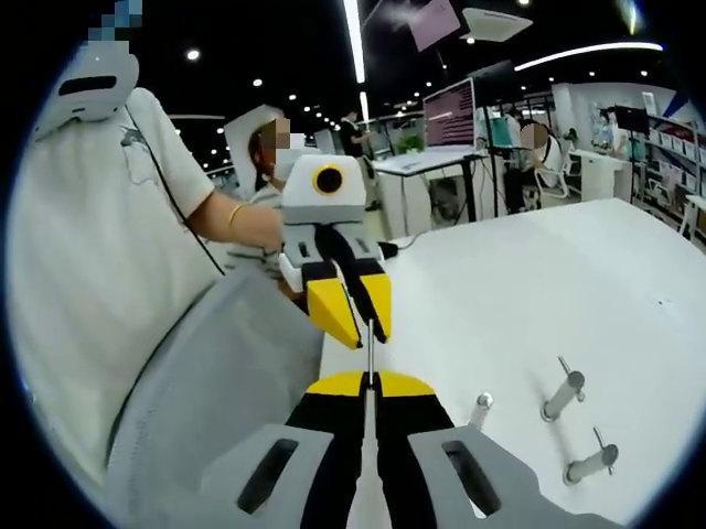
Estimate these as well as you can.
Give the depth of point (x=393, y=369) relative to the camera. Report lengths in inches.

10.2 in

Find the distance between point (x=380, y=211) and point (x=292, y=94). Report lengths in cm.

291.5 cm

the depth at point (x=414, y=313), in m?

0.337 m

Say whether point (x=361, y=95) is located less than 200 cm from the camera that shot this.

no

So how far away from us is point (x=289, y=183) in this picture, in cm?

18.3 cm

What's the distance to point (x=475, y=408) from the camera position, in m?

0.148 m

